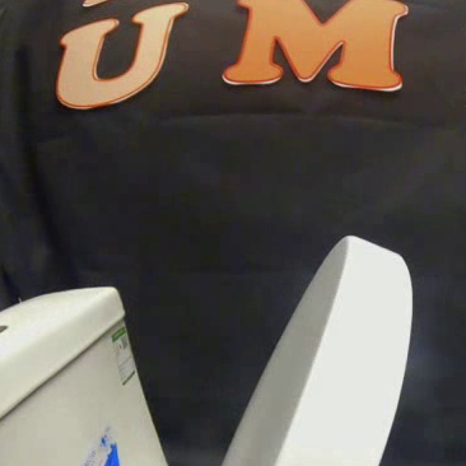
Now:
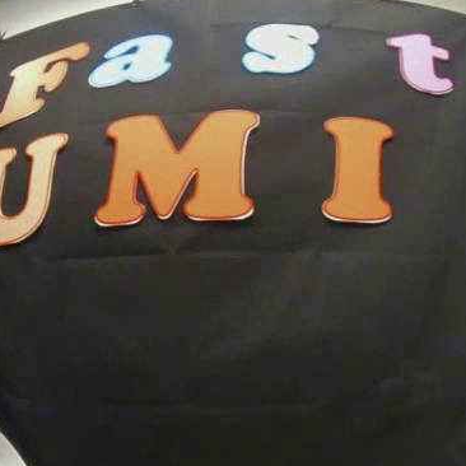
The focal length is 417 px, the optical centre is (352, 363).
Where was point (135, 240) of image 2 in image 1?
[267, 100]
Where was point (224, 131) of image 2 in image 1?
[372, 13]
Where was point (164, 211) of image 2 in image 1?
[306, 75]
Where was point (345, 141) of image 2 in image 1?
out of view
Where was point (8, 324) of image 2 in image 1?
[95, 189]
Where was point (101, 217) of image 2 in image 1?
[230, 75]
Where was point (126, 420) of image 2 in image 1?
[235, 292]
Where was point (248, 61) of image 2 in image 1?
out of view
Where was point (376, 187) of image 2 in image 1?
out of view
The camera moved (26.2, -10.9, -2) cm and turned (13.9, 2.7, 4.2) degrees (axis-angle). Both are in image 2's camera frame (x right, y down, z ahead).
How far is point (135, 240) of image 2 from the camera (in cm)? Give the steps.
Same point in image 1: (267, 100)
Lens distortion: too large to triangulate
Depth ≈ 88.0 cm
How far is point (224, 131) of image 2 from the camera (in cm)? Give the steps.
Same point in image 1: (372, 13)
Lens distortion: too large to triangulate
Depth ≈ 86.1 cm
